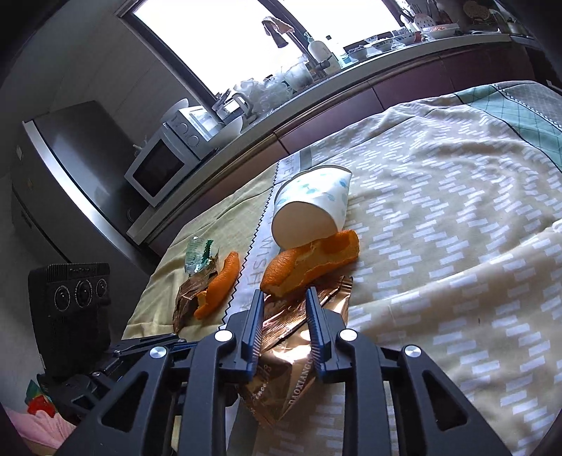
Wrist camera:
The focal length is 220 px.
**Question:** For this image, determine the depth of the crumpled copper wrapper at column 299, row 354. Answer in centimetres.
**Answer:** 9.8 centimetres

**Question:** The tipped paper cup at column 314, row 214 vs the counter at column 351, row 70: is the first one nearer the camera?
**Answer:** Yes

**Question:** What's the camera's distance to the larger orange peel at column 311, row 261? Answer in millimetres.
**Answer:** 146 millimetres

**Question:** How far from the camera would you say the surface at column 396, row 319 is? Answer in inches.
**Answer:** 3.9 inches

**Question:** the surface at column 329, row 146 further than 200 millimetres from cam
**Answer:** Yes

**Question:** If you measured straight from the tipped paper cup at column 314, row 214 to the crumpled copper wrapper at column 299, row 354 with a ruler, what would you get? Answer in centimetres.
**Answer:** 9.4 centimetres

